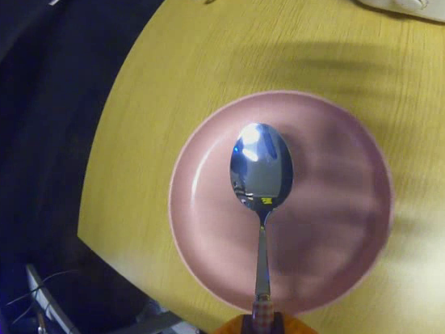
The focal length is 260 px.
- Distance of the pink plate at x=332, y=237 from the lens?
- 19.9 cm.
- Distance between the pink plate at x=332, y=237 and point x=383, y=252 please
- 4.8 cm.
- What distance is point x=262, y=39 from the camera at?
- 29.3 cm.
- Tell me how far into the scene point x=385, y=140 sits, measured from the camera.
- 19.5 cm.
- Find the distance between point x=275, y=124 and the camera.
- 24.4 cm.
- Along the viewing direction, how far away is point x=383, y=252?
- 17.5 cm.
- Taking 49 cm as the threshold, is point x=199, y=321 beyond it from the camera?
- No.
- Give the 3D distance separating point x=199, y=321 and point x=385, y=140.
- 30.6 cm.
